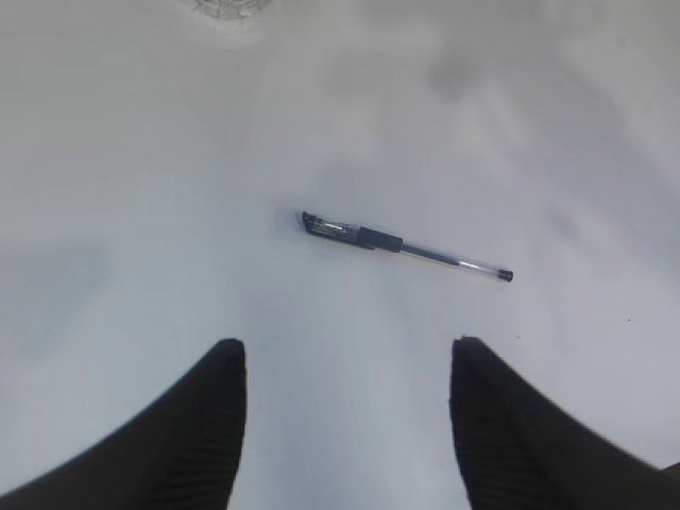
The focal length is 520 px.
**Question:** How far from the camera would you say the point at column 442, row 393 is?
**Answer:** Around 33.4 cm.

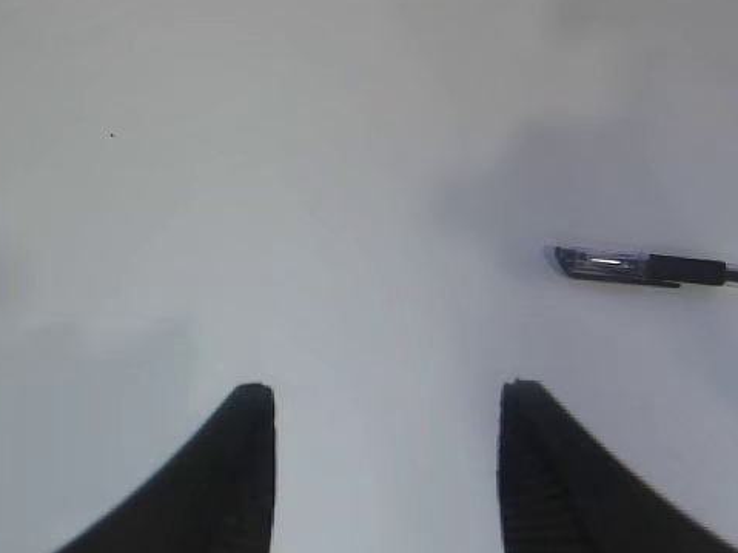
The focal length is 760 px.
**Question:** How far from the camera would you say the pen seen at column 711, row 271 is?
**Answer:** Around 31.4 cm.

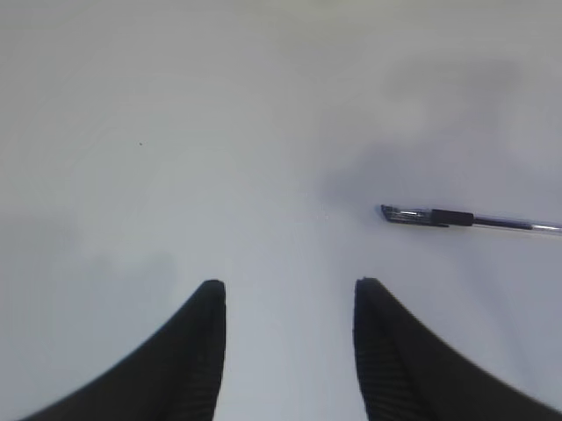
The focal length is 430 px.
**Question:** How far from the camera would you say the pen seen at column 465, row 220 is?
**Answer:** Around 33.0 cm.

